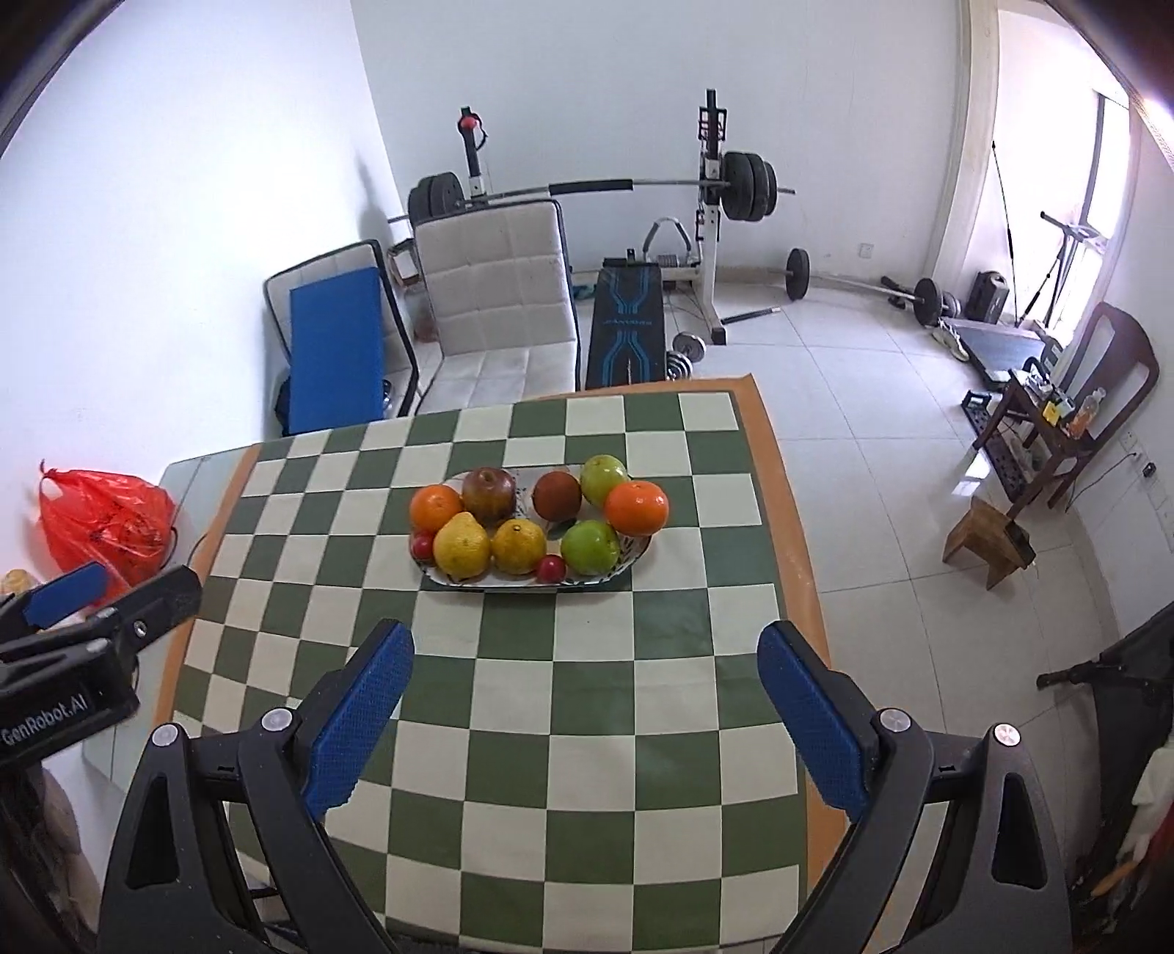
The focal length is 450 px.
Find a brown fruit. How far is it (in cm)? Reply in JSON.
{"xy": [556, 494], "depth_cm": 48.5}
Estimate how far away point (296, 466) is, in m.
0.634
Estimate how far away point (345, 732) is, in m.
0.074
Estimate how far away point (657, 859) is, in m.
0.305
